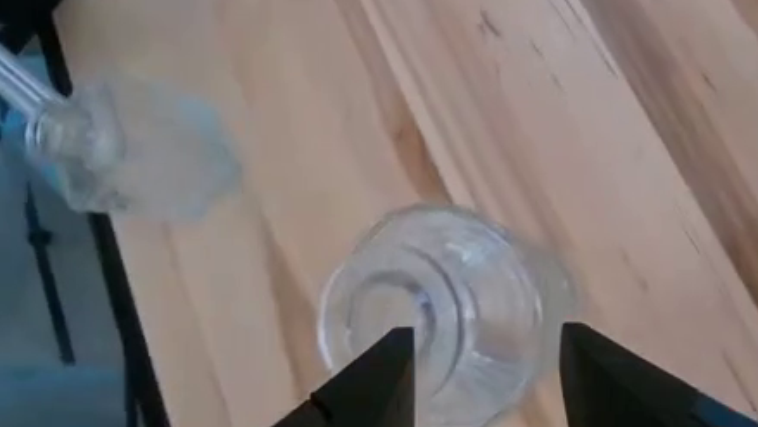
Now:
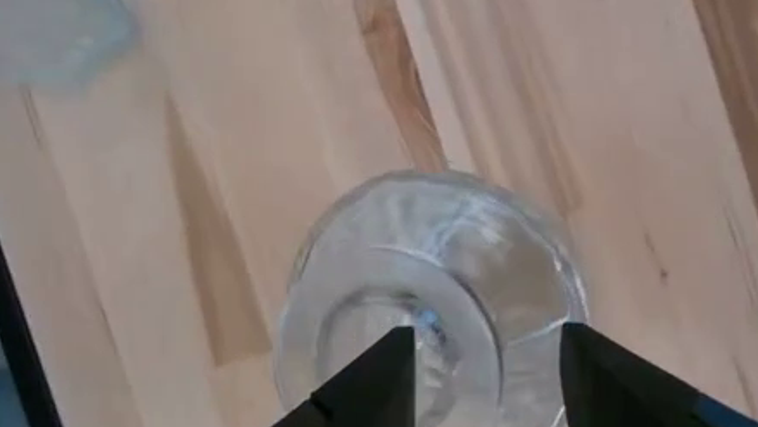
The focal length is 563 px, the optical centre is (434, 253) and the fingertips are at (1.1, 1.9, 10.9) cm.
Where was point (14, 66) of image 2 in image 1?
[160, 207]
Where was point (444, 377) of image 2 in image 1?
[440, 352]
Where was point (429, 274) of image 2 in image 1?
[430, 269]
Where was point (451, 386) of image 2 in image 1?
[445, 358]
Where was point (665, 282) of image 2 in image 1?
[646, 291]
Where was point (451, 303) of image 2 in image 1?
[447, 293]
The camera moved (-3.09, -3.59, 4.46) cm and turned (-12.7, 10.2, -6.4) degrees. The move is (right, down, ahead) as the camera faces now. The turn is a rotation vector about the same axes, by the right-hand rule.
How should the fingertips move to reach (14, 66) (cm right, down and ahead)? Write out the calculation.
In image 1: (160, 207)
Lens distortion: small
Without the rotation = (160, 207) rotated by (12.7, -10.2, 6.4) degrees = (19, 21)
Parallax in y = 21 − 66 = -45 px
Pixels from centre = 21 − 253 = -232 px
Depth = (focal length × move down − pixels from centre × move ahead) / parallax = (563 × (-3.59) − (-232) × 4.46) / (-45) = (-2021.17 − (-1034.72)) / (-45) = -986.45 / (-45) = 21.9 cm
Right of the camera ≈ -16.6 cm
Down from the camera ≈ -7.4 cm
From the fingertips = (right, down, depth) − fingertips = (-16.6, -7.4, 21.9) − (1.1, 1.9, 10.9) = (-17.7, -9.3, 11.0) cm
Would the fingertips close on that exact spot? no
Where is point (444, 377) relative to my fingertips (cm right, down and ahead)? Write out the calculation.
In image 1: (440, 352)
Lens distortion: small
Without the rotation = (440, 352) rotated by (12.7, -10.2, 6.4) degrees = (335, 221)
Parallax in y = 221 − 377 = -156 px
Pixels from centre = 221 − 253 = -32 px
Depth = (focal length × move down − pixels from centre × move ahead) / parallax = (563 × (-3.59) − (-32) × 4.46) / (-156) = (-2021.17 − (-142.72)) / (-156) = -1878.45 / (-156) = 12.0 cm
Right of the camera = (x − centre x) × depth / focal length = (444 − 434) × 12.0 / 563 = 0.2 cm
Down from the camera = (y − centre y) × depth / focal length = (377 − 253) × 12.0 / 563 = 2.6 cm
From the fingertips = (right, down, depth) − fingertips = (0.2, 2.6, 12.0) − (1.1, 1.9, 10.9) = (-0.9, 0.7, 1.1) cm
Would the fingertips close on that exact spot? maybe
